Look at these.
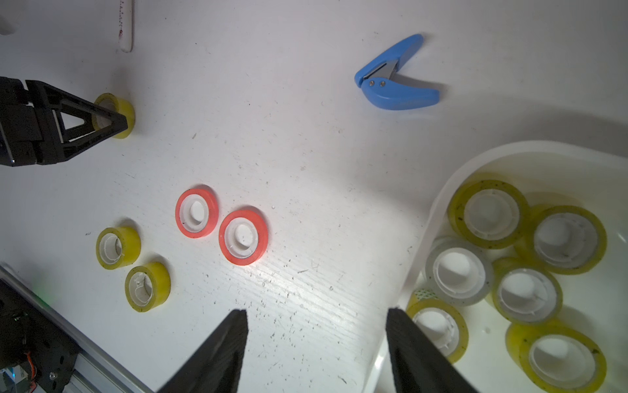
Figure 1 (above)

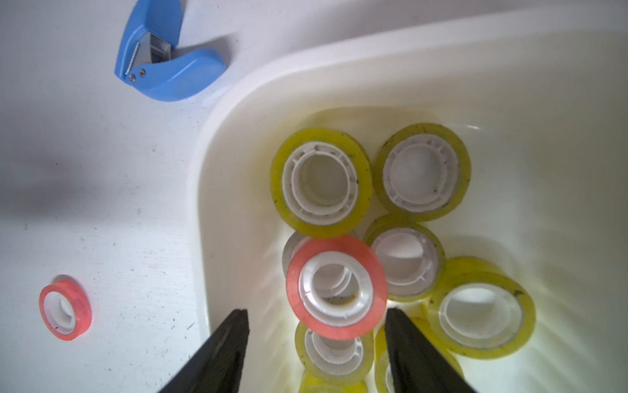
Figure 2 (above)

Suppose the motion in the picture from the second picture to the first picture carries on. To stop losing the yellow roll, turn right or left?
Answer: left
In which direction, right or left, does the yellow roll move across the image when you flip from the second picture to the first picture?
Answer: left
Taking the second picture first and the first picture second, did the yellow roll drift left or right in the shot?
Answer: left
